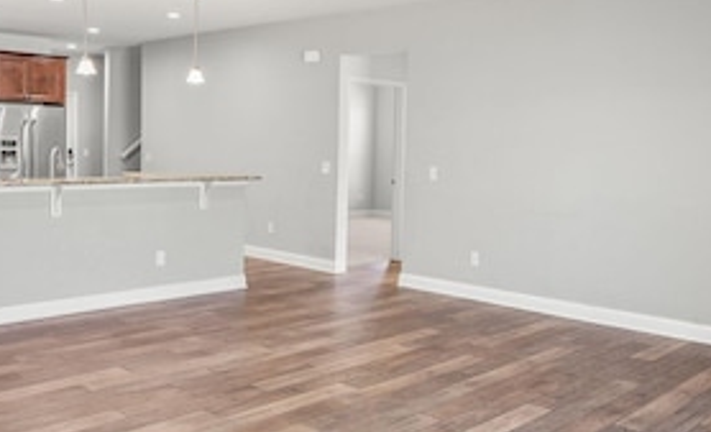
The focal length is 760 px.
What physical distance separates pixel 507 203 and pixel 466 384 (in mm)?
2422

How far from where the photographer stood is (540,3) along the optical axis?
6.06m

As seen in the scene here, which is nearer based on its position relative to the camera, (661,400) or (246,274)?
(661,400)

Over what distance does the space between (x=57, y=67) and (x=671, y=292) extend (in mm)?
7503

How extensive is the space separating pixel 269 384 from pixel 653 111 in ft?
11.1

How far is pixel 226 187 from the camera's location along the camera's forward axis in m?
6.85

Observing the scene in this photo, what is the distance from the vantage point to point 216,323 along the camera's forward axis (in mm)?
5568

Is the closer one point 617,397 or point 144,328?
point 617,397

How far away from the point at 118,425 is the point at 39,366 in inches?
45.0

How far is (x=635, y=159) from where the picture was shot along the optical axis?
561 centimetres

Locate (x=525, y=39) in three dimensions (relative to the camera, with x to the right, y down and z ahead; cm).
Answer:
(138, -144, 616)

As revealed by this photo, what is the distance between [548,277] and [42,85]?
6.54 metres

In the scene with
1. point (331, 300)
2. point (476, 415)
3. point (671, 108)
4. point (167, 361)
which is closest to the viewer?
point (476, 415)

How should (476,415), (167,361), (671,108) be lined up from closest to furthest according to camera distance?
1. (476,415)
2. (167,361)
3. (671,108)

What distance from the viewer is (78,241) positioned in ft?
19.1

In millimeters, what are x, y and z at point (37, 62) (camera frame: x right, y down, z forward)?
(-3868, -1872, 9182)

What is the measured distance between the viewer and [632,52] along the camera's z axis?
557cm

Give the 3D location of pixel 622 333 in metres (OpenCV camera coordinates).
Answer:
(1.92, 0.84, 5.53)

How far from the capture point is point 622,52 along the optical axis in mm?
5619

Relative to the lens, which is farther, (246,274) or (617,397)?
(246,274)

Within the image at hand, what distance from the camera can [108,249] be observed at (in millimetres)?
5996

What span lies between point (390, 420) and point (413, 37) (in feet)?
13.8

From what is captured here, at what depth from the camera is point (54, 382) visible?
4144 mm
